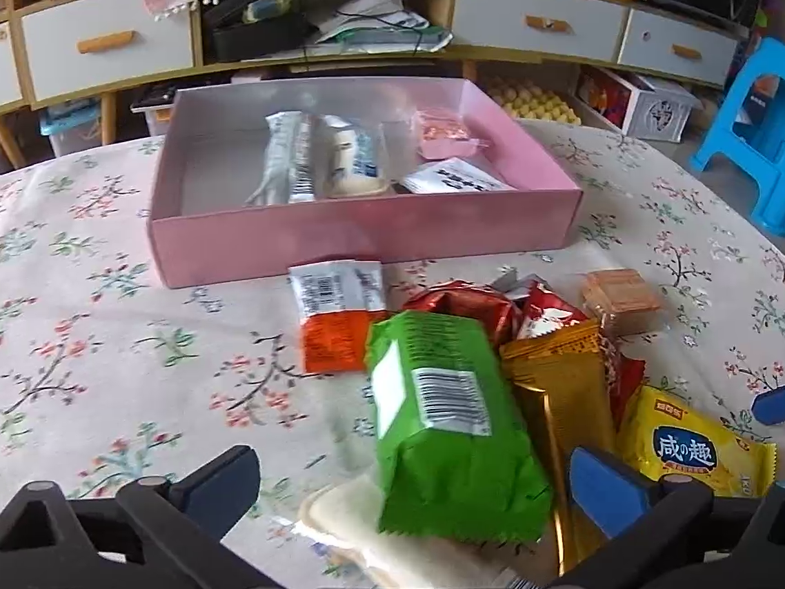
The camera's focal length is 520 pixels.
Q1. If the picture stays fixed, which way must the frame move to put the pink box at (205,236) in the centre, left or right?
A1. left

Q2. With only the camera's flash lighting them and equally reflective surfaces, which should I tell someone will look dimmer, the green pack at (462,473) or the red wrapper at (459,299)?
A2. the red wrapper

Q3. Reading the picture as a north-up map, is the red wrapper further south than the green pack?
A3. no

